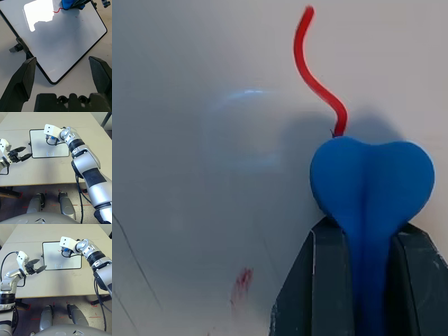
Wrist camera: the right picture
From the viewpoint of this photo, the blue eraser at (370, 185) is 10.7 cm away.
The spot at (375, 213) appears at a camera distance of 10.6 cm.
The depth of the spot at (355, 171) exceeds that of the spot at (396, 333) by 2.1 cm.
